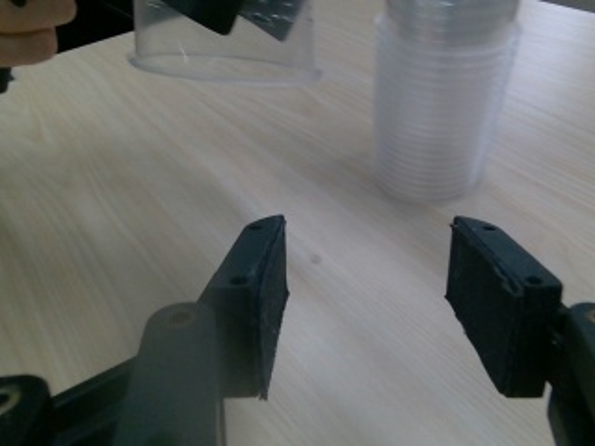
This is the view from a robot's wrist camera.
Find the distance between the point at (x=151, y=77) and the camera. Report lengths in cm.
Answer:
39.4 cm
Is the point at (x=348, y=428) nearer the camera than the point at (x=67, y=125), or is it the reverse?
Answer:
the point at (x=348, y=428)
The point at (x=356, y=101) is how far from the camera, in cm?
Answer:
32.7 cm
